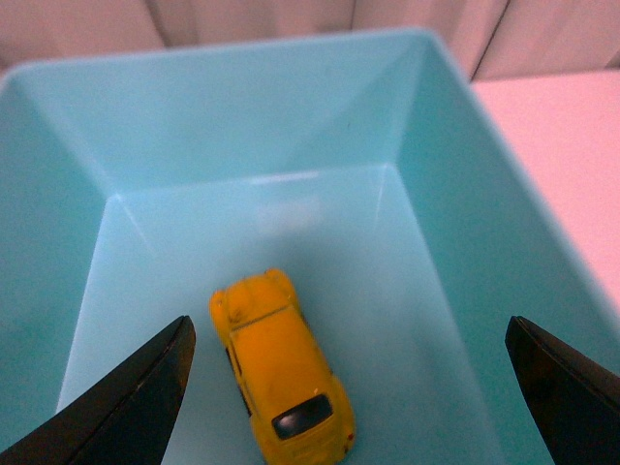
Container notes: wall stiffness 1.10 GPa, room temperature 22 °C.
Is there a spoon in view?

No, there is no spoon in view.

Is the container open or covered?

The container is open at the top.

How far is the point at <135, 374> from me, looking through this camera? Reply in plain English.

In camera coordinates, the point at <135, 374> has a depth of 0.076 m.

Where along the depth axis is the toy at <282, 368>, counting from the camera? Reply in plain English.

In this image, the depth of the toy at <282, 368> is roughly 0.173 m.

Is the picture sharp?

No, the picture is rather soft and blurry.

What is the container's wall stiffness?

1.10 GPa

